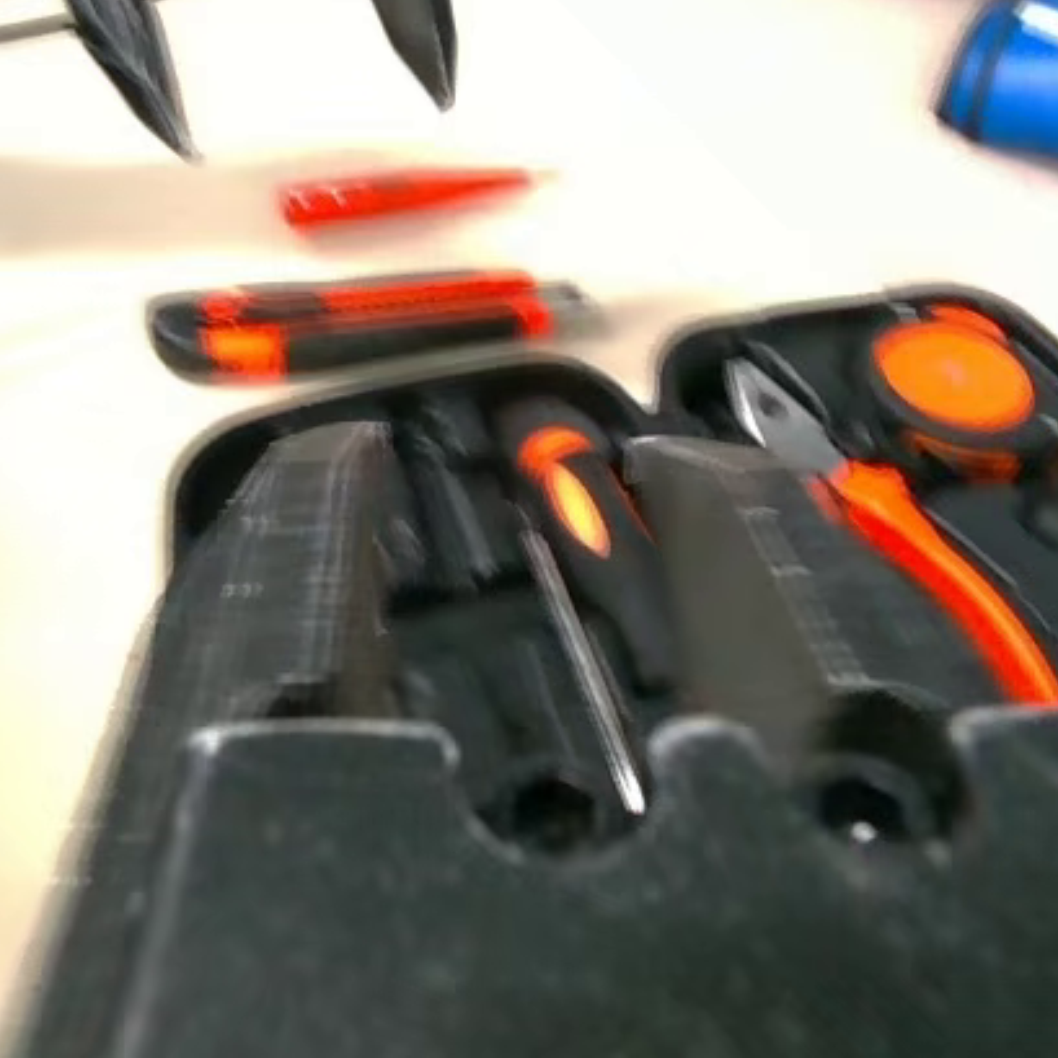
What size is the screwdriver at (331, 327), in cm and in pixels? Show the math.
Real size ≈ 13.8 cm
Edges: (154, 340), (590, 309)
Size in the image = sqrt((590 - 154)^2 + (340 - 309)^2) = 437 px
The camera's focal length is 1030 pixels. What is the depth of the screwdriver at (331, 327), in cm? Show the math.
Distance = focal length * real size / size in the image = 1030 * 13.8 / 437 = 32.5 cm
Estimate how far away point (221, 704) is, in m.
0.073
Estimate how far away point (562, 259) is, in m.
0.354
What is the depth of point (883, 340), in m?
0.284
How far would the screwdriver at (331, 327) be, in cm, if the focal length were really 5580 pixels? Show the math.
Distance = focal length * real size / size in the image = 5580 * 13.8 / 437 = 176.2 cm
